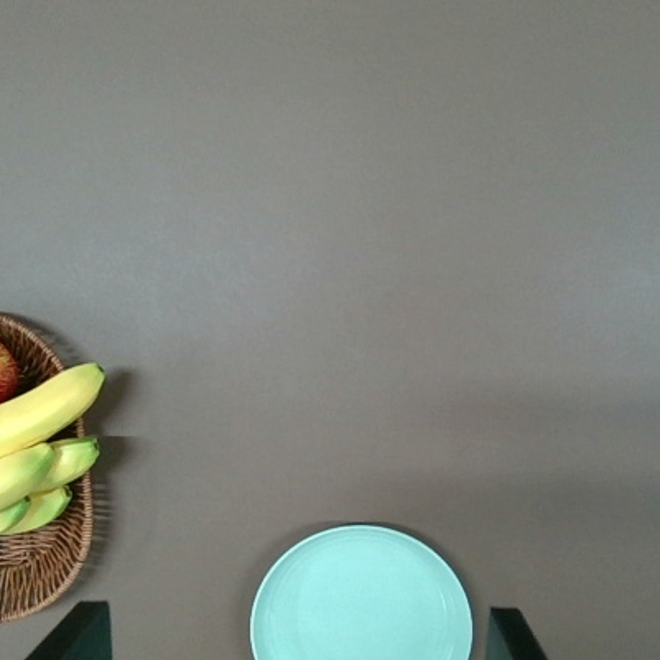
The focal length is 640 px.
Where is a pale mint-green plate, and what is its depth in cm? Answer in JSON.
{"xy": [359, 613], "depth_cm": 59.1}
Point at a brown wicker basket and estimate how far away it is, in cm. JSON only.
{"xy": [0, 580], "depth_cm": 58.7}
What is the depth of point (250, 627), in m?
0.582
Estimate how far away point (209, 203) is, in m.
0.553
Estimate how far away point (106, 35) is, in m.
0.539
